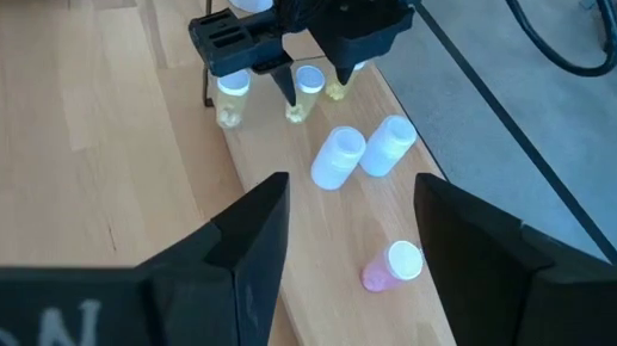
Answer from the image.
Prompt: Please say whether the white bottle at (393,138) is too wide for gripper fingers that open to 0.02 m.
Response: yep

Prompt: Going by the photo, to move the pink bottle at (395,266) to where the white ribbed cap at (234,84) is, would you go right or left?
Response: left

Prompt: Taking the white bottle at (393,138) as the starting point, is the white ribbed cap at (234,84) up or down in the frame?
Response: up

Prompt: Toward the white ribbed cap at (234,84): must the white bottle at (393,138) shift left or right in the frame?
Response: left

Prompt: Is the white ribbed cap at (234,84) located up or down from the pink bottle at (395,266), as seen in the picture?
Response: up

